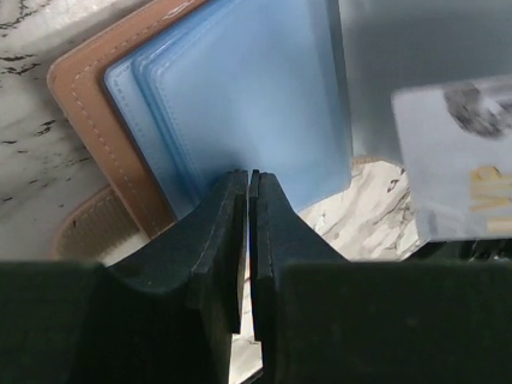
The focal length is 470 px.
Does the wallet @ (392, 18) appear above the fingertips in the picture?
yes
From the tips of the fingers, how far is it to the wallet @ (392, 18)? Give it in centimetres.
6.7
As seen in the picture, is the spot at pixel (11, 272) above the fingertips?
no
